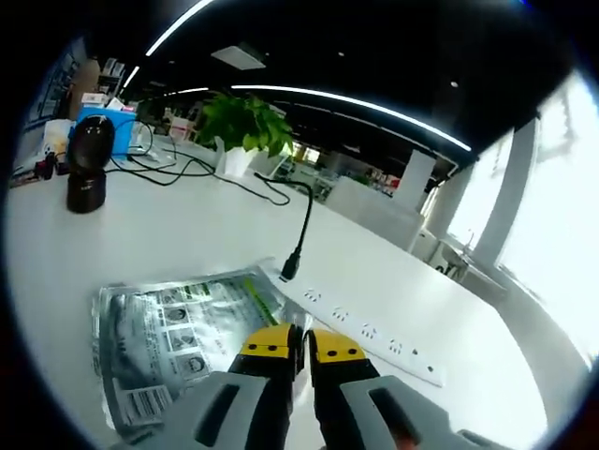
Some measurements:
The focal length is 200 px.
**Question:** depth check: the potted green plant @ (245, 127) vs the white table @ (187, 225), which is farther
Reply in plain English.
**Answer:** I'd go with the potted green plant.

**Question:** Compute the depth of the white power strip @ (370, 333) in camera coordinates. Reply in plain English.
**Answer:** The depth is 0.210m.

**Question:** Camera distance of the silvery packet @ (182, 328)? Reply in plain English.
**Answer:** It's roughly 0.111m from the lens.

